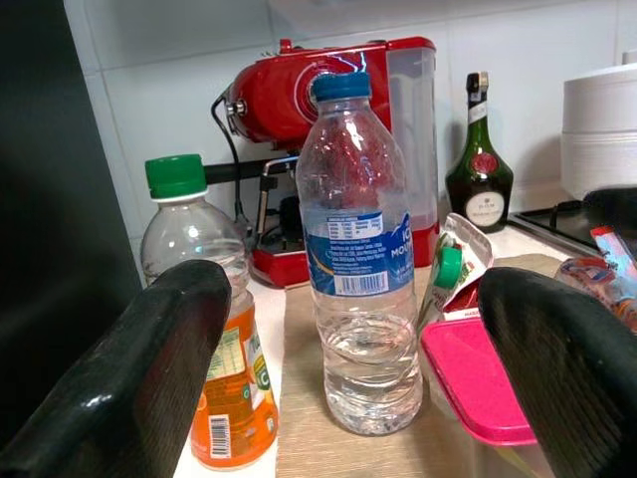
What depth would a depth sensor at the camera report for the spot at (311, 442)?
Approximately 25.5 centimeters.
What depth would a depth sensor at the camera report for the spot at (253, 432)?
Approximately 24.1 centimeters.
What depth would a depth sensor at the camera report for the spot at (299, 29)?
Approximately 61.7 centimeters.
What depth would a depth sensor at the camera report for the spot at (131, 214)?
Approximately 67.5 centimeters.
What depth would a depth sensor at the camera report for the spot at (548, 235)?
Approximately 54.4 centimeters.
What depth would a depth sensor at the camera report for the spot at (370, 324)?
Approximately 22.0 centimeters.
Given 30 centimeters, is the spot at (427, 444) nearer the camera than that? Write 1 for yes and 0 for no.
1
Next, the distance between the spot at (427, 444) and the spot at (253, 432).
Approximately 10.2 centimeters.
